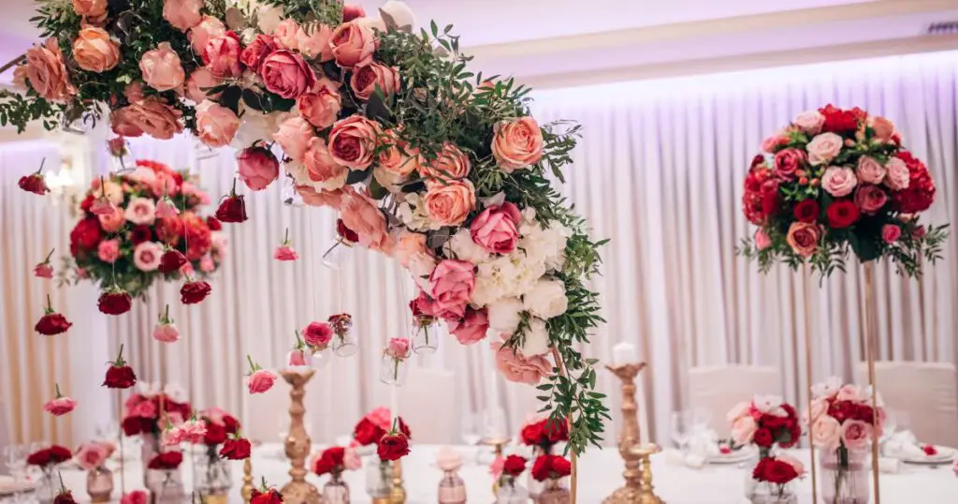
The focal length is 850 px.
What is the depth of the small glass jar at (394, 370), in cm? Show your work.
Edge pixels: (388, 355), (388, 384)
Actual size ≈ 6.8 cm
Size in pixels = 384 − 355 = 29 px
Depth = focal length × actual size / size in pixels = 850 × 6.8 / 29 = 199.3 cm
